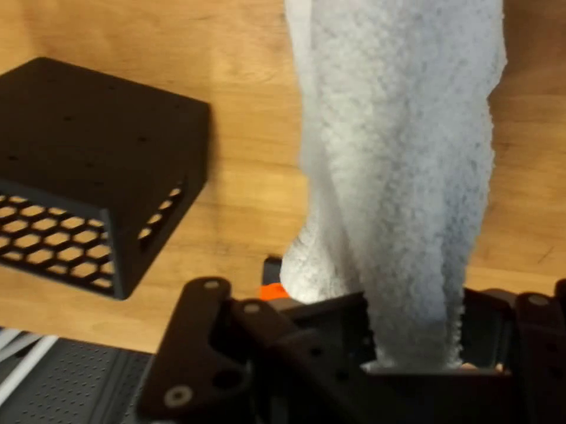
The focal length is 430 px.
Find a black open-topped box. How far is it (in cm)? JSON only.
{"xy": [72, 145], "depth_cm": 25.9}
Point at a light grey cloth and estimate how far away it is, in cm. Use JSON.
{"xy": [400, 59], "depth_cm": 11.0}
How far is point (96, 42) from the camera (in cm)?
31.2
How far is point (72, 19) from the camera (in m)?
0.305
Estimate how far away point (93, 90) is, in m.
0.306
